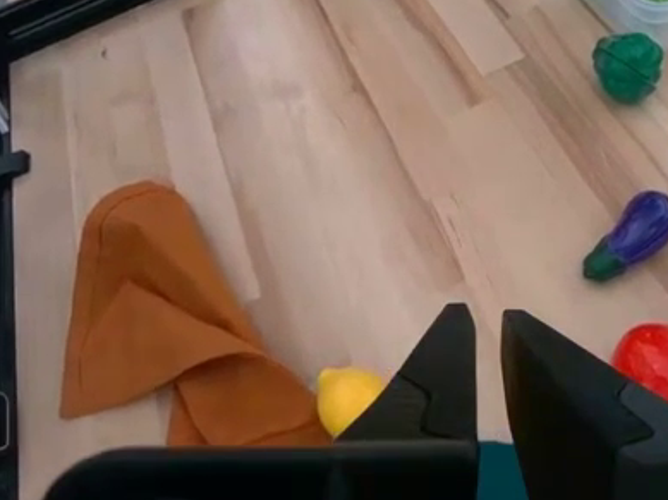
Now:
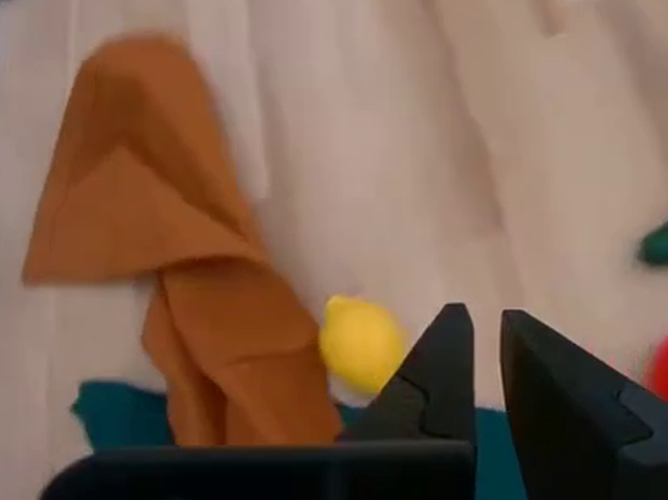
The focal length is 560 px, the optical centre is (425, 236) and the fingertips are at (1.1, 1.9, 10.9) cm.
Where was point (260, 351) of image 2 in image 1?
[269, 432]
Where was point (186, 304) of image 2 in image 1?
[201, 405]
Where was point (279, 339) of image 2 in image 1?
[284, 418]
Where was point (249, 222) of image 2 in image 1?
[244, 322]
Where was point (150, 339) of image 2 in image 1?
[174, 441]
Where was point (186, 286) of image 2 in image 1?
[199, 389]
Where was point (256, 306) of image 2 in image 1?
[261, 394]
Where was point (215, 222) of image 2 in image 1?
[215, 328]
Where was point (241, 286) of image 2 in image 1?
[245, 378]
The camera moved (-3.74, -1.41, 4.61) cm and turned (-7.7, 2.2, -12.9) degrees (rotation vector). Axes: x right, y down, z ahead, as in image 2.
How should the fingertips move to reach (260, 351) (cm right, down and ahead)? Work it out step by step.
In image 1: (269, 432)
Lens distortion: small
Without the rotation = (269, 432) rotated by (7.7, -2.2, 12.9) degrees = (220, 313)
Disparity in x = 220 - 260 = -40 px
Pixels from centre = 220 - 425 = -205 px
Depth = (focal length × move right - pixels from centre × move ahead) / disparity = (560 × (-3.74) - (-205) × 4.61) / (-40) = (-2094.4 - (-945.05)) / (-40) = -1149.35 / (-40) = 28.7 cm
Right of the camera = (x - centre x) × depth / focal length = (260 - 425) × 28.7 / 560 = -8.5 cm
Down from the camera = (y - centre y) × depth / focal length = (351 - 236) × 28.7 / 560 = 5.9 cm
Offset = (right, down, depth) - fingertips = (-8.5, 5.9, 28.7) - (1.1, 1.9, 10.9) = (-9.6, 4.0, 17.8) cm
Would closing now pinch that exact spot? no
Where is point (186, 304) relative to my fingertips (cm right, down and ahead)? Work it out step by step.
In image 1: (201, 405)
Lens distortion: small
Without the rotation = (201, 405) rotated by (7.7, -2.2, 12.9) degrees = (158, 273)
Disparity in y = 273 - 304 = -31 px
Pixels from centre = 273 - 236 = 37 px
Depth = (focal length × move down - pixels from centre × move ahead) / disparity = (560 × (-1.41) - 37 × 4.61) / (-31) = (-789.6 - 170.57) / (-31) = -960.17 / (-31) = 31.0 cm
Right of the camera = (x - centre x) × depth / focal length = (186 - 425) × 31.0 / 560 = -13.2 cm
Down from the camera = (y - centre y) × depth / focal length = (304 - 236) × 31.0 / 560 = 3.8 cm
Offset = (right, down, depth) - fingertips = (-13.2, 3.8, 31.0) - (1.1, 1.9, 10.9) = (-14.3, 1.9, 20.1) cm
Would closing now pinch that exact spot? no
